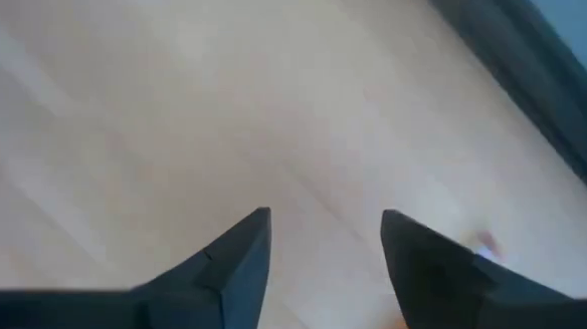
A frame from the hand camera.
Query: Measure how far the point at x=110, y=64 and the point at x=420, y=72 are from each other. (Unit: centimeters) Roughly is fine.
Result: 14cm
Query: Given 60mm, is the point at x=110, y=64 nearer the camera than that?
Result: No
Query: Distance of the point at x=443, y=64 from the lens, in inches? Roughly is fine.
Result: 6in
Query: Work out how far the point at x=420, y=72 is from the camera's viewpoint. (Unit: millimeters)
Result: 151mm
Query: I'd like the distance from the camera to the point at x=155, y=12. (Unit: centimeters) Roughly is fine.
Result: 14cm
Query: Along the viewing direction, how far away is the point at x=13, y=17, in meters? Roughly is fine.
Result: 0.14m
